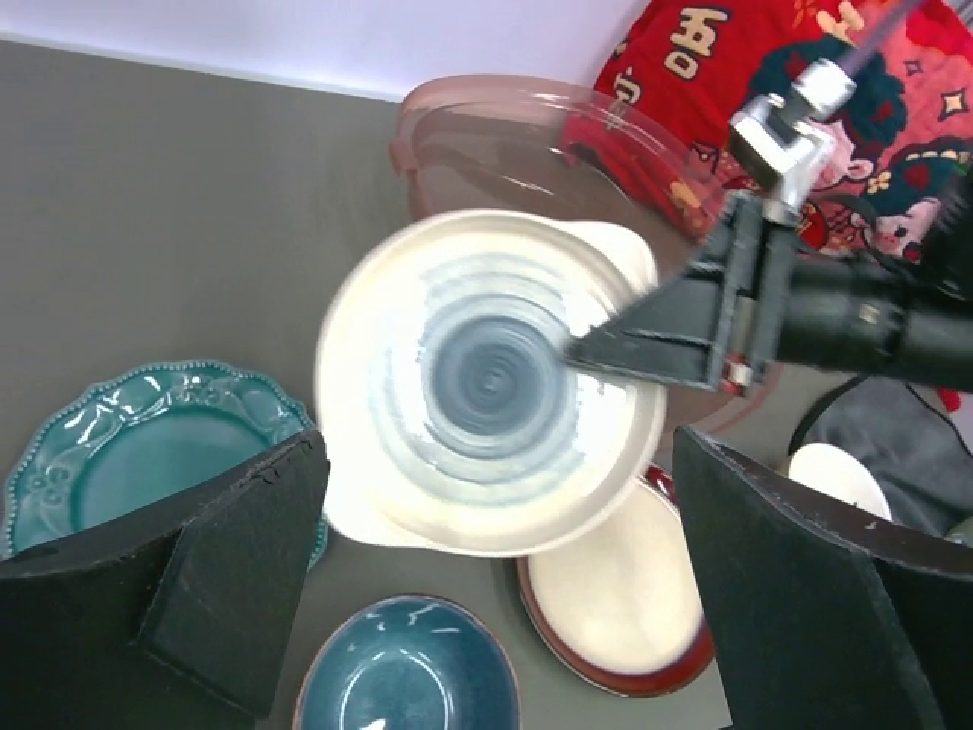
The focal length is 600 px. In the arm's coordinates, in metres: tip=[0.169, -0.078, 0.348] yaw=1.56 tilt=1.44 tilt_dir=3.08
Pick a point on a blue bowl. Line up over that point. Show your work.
Blue bowl: at (414, 662)
Spot straight below the gripper: (354, 617)
Offset right in the image ≈ 0.050 m
Offset up in the image ≈ -0.018 m
Image right, in the arm's axes = (cos(yaw), sin(yaw)) = (cos(1.56), sin(1.56)) = (0.011, 1.000)
Image up, in the arm's axes = (-sin(yaw), cos(yaw)) = (-1.000, 0.011)
Move = offset right × image right + offset up × image up = 0.050 × (0.011, 1.000) + (-0.018) × (-1.000, 0.011) = (0.019, 0.050) m
Target = tip + move = (0.169, -0.078) + (0.019, 0.050) = (0.188, -0.028) m
Length of the move = √(0.019² + 0.050²) = 0.053 m
Lined up before moving (within 0.02 m)? 0.053 ≥ 0.02, so no
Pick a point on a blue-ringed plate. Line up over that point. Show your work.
Blue-ringed plate: at (174, 425)
Spot straight below the gripper: (354, 617)
Offset right in the image ≈ -0.144 m
Offset up in the image ≈ 0.134 m
Image right, in the arm's axes = (cos(yaw), sin(yaw)) = (cos(1.56), sin(1.56)) = (0.011, 1.000)
Image up, in the arm's axes = (-sin(yaw), cos(yaw)) = (-1.000, 0.011)
Move = offset right × image right + offset up × image up = -0.144 × (0.011, 1.000) + 0.134 × (-1.000, 0.011) = (-0.136, -0.143) m
Target = tip + move = (0.169, -0.078) + (-0.136, -0.143) = (0.033, -0.221) m
Length of the move = √((-0.136)² + (-0.143)²) = 0.197 m
Lined up before moving (within 0.02 m)? 0.197 ≥ 0.02, so no
